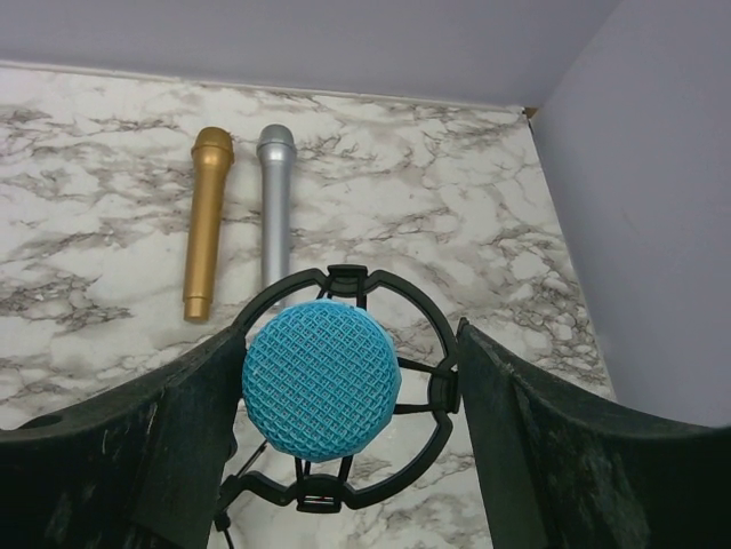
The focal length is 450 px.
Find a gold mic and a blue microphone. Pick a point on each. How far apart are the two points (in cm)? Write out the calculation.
Gold mic: at (211, 151), depth ~ 51.5 cm
Blue microphone: at (321, 376), depth ~ 12.6 cm
Difference across the image ~ 24.0 cm
Depth difference = 51.5 - 12.6 = 38.9 cm
Straight-line distance = sqrt(difference across the image**2 + depth difference**2) = sqrt(24.0**2 + 38.9**2) = 45.7 cm
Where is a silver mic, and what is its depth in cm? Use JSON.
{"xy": [275, 149], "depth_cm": 53.7}
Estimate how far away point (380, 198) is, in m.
0.60
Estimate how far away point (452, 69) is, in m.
0.65
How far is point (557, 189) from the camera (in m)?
0.68
